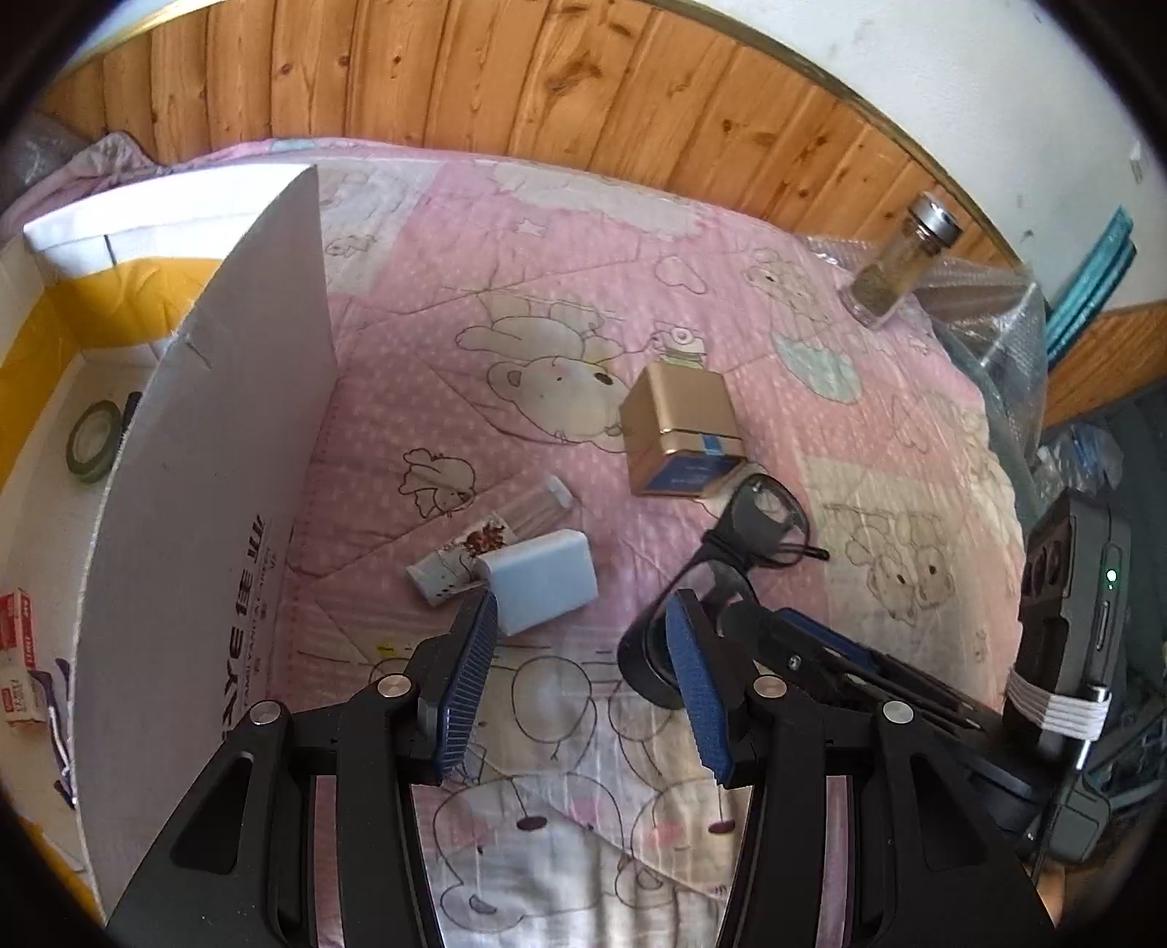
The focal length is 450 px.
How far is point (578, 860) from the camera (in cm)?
13.8
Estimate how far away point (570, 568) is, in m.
0.18
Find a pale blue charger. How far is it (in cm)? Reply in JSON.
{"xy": [539, 580], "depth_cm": 17.0}
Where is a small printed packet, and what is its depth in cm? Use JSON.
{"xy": [458, 562], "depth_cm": 17.7}
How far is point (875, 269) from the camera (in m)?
0.40
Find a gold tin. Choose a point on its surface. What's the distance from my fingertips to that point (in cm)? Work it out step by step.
Where the fingertips would meet: pixel (576, 601), depth ≈ 13.1 cm
Gold tin: pixel (682, 429), depth ≈ 19.7 cm
Ahead = object depth - fingertip depth = 19.7 - 13.1 = 6.6 cm
Right of the fingertips ≈ 4.7 cm
Down from the fingertips ≈ -5.9 cm
Total distance = sqrt(ahead^2 + right^2 + down^2) = sqrt(6.6^2 + 4.7^2 + (-5.9)^2) = 10.0 cm
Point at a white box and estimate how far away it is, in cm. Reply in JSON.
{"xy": [203, 510], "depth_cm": 8.8}
